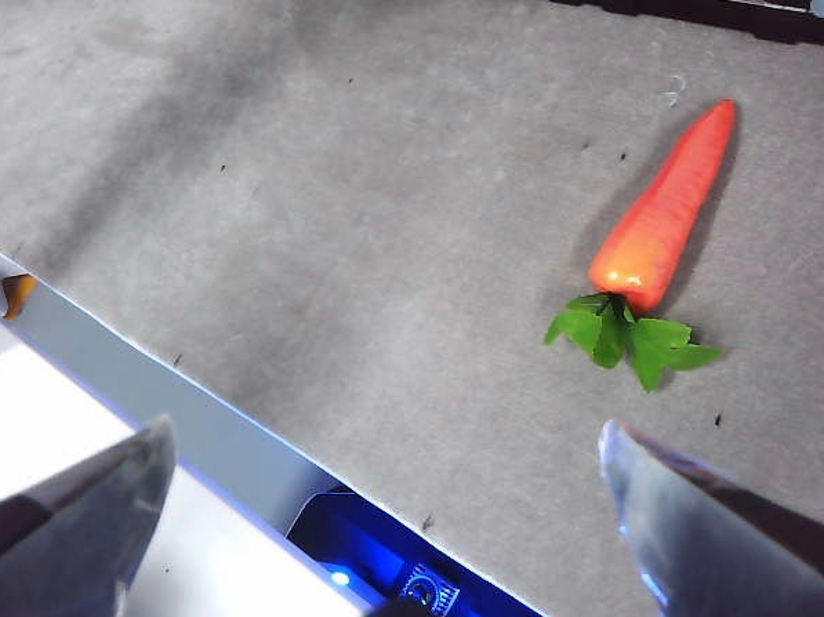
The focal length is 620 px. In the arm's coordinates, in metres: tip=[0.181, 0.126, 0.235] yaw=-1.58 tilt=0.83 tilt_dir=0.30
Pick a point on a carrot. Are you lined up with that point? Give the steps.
Carrot: at (635, 264)
Where the gripper would land if lowered straight down: (523, 531)
Error right in the picture ~ 0.073 m
Error up in the picture ~ 0.126 m
Picture right, in the arm's axes = (cos(yaw), sin(yaw)) = (cos(-1.58), sin(-1.58)) = (-0.009, -1.000)
Picture up, in the arm's axes = (-sin(yaw), cos(yaw)) = (1.000, -0.009)
Move = error right * picture right + error up * picture up = 0.073 * (-0.009, -1.000) + 0.126 * (1.000, -0.009) = (0.125, -0.074) m
Target = tip + move = (0.181, 0.126) + (0.125, -0.074) = (0.306, 0.052) m
Distance to move = sqrt(0.125**2 + (-0.074)**2) = 0.145 m
Lined up (within 0.02 m)? 0.145 >= 0.02, so no
